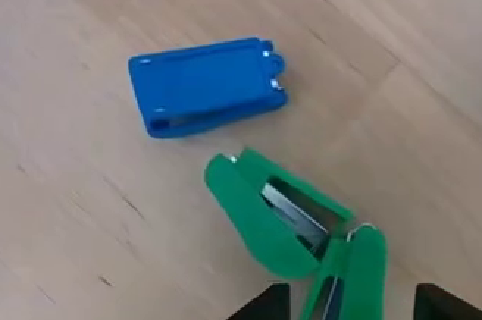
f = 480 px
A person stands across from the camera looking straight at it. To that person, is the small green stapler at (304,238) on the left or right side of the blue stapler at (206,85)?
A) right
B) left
B
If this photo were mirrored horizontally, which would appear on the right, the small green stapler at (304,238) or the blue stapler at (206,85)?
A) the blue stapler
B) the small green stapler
A
